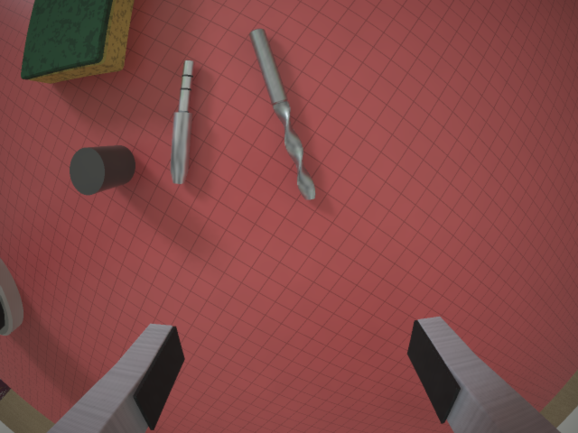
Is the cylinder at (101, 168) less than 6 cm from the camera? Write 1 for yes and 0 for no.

0

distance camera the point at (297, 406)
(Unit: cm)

20.5 cm

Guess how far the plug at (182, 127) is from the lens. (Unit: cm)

14.3 cm

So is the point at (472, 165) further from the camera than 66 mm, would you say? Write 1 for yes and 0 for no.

1

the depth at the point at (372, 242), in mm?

170 mm

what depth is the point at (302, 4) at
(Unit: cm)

13.5 cm

